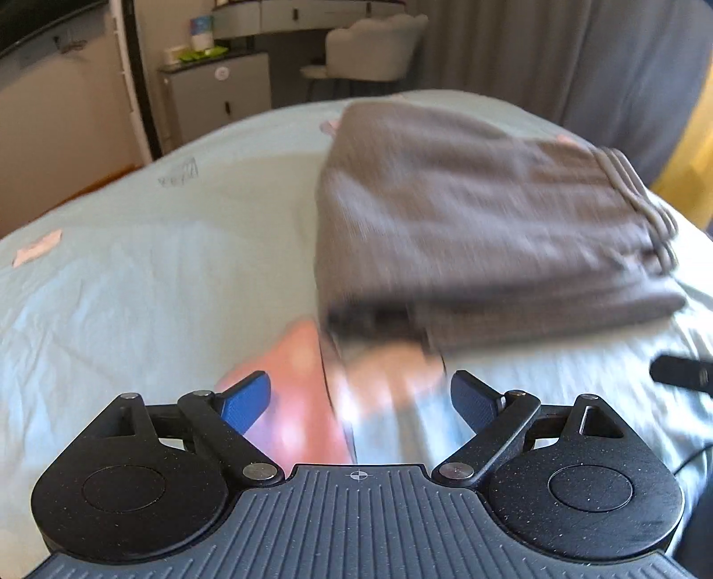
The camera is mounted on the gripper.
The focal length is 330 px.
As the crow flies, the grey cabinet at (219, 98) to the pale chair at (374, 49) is 0.681 meters.
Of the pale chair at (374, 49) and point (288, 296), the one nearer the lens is point (288, 296).
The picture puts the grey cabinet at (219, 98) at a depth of 1.116 meters.
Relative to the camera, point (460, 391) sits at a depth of 0.123 meters.
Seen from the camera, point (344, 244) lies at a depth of 0.187 meters.
